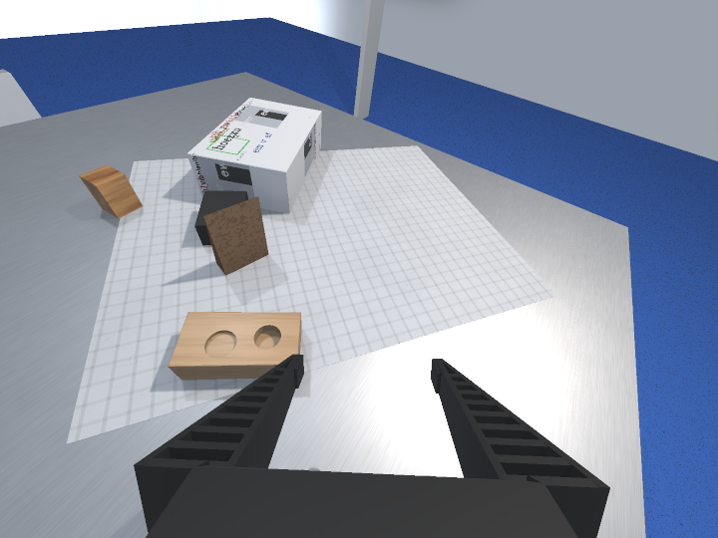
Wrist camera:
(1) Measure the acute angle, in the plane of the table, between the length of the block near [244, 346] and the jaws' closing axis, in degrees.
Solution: 6
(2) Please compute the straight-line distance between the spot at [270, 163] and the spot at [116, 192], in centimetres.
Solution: 19
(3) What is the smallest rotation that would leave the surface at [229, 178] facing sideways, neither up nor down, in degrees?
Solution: 0
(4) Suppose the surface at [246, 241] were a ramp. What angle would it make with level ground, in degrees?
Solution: 90
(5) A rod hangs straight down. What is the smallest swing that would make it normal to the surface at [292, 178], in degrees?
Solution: 90
